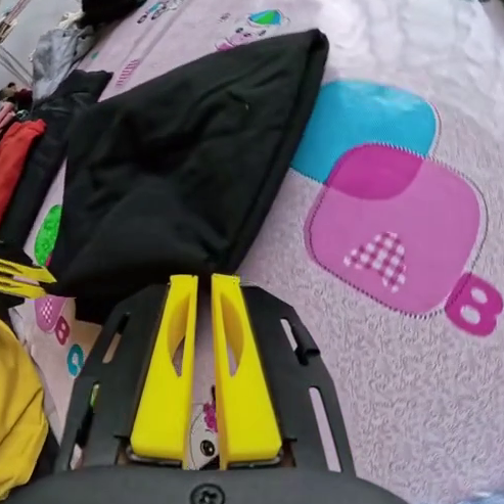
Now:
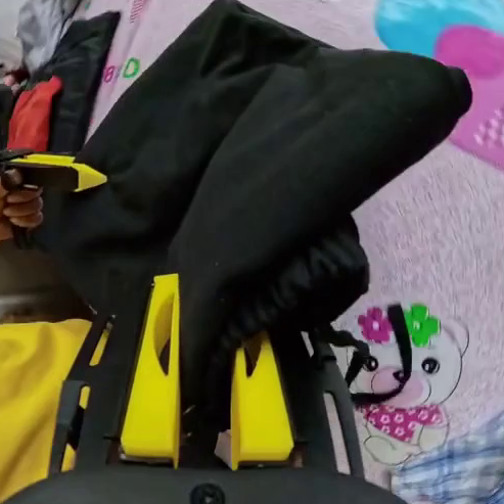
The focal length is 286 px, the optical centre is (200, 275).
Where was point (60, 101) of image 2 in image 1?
[39, 144]
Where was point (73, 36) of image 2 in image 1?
[70, 83]
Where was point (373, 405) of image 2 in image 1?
hidden
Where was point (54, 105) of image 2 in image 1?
[32, 147]
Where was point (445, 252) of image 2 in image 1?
hidden
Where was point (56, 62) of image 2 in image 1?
[50, 104]
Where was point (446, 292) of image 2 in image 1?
hidden
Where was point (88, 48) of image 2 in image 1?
[75, 101]
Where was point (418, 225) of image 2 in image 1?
hidden
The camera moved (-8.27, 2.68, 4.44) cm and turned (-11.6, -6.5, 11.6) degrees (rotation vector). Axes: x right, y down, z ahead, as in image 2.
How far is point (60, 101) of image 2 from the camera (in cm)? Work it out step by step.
Match in image 1: (39, 144)
Lens distortion: too large to triangulate
Depth by eye ≈ 50.9 cm
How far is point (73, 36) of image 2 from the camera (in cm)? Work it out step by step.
Match in image 1: (70, 83)
Lens distortion: too large to triangulate
Depth by eye ≈ 50.8 cm
